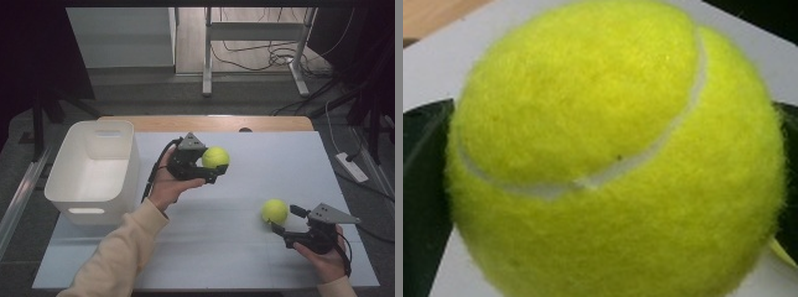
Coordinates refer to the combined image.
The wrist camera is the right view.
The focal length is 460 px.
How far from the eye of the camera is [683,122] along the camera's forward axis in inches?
3.00

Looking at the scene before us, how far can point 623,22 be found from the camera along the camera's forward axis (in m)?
0.085

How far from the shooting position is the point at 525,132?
77 millimetres

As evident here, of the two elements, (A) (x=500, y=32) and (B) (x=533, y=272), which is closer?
(B) (x=533, y=272)

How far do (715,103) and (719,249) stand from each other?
0.084 ft

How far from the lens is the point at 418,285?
0.264 ft

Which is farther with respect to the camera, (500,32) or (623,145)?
(500,32)

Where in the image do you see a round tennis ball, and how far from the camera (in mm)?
[610, 162], 74 mm

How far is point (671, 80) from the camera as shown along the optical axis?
0.078 meters

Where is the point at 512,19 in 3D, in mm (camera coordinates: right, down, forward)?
(-81, -118, 418)

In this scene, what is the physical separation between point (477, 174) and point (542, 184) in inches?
0.59

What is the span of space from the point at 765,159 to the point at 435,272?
6.8 cm

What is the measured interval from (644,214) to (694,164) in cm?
1.2

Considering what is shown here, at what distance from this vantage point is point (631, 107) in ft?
0.244

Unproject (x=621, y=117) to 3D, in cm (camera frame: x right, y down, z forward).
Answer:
(0.3, -0.5, 7.4)

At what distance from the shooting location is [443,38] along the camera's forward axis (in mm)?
387

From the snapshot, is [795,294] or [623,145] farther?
[795,294]

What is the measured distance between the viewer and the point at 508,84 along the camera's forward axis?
81 mm
